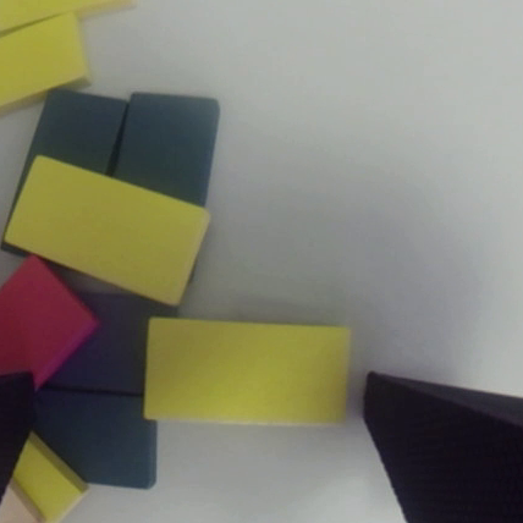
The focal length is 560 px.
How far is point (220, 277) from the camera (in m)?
0.123
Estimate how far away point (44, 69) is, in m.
0.132
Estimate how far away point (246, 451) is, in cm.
11.7
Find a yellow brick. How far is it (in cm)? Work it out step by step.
Pixel: (247, 370)
Endpoints: (146, 368), (347, 378)
Apparent span = √((347 - 146)² + (378 - 368)²) = 201 px
Real span ≈ 4.2 cm
Depth = focal length · real span / apparent span = 560 · 4.2 / 201 = 11.7 cm
